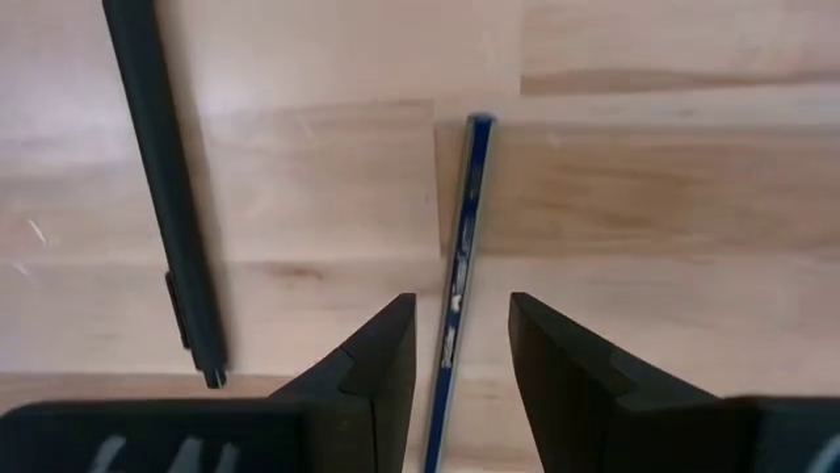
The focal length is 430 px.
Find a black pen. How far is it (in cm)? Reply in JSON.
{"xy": [162, 197], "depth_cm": 11.7}
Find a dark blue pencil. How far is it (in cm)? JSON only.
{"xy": [462, 250], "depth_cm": 12.2}
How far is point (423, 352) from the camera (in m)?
0.138
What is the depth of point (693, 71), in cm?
9.9
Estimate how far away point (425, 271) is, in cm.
12.6
